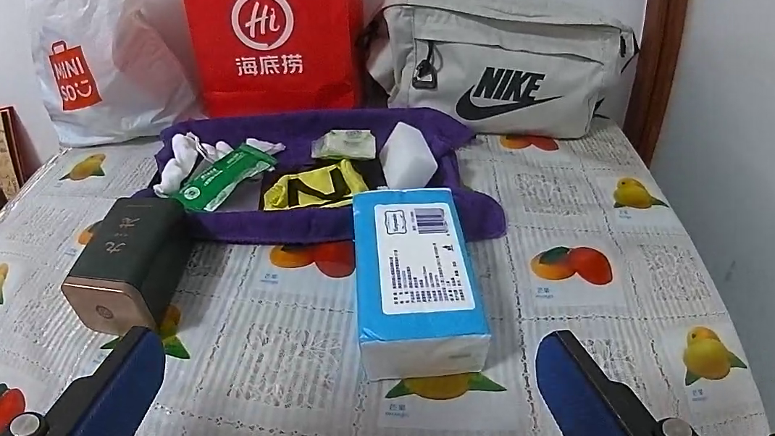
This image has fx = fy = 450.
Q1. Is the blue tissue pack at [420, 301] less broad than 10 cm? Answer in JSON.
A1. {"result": true}

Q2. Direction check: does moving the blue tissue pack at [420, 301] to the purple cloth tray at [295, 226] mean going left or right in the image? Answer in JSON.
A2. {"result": "left"}

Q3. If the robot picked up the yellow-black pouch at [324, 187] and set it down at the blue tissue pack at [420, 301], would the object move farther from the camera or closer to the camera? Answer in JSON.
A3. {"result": "closer"}

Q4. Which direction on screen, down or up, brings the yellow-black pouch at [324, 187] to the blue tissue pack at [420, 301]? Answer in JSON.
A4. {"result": "down"}

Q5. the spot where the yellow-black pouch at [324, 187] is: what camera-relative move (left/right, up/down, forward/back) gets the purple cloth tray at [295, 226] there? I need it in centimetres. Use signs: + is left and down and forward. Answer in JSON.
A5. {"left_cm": -2.3, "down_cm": -3.8, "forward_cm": 5.1}

